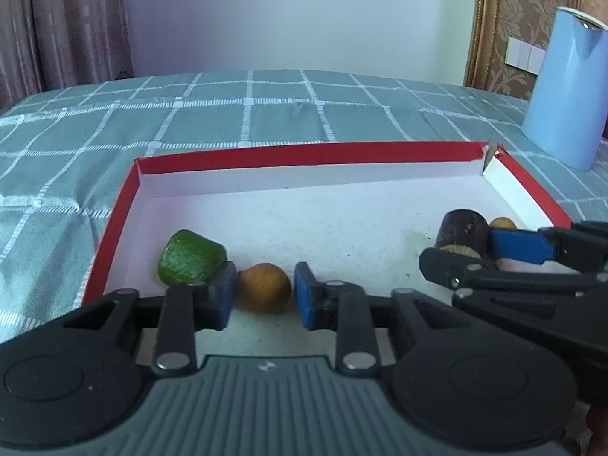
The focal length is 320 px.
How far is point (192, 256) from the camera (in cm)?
14.9
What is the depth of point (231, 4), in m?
0.937
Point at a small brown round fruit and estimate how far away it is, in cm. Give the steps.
Location: (265, 288)
Endpoints: (264, 262), (264, 313)
Size in pixels = 313 − 262 = 51 px
Actual size ≈ 2.4 cm
Distance from the camera = focal length × actual size ÷ size in pixels = 320 × 2.4 ÷ 51 = 15.1 cm
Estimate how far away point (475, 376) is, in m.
0.046
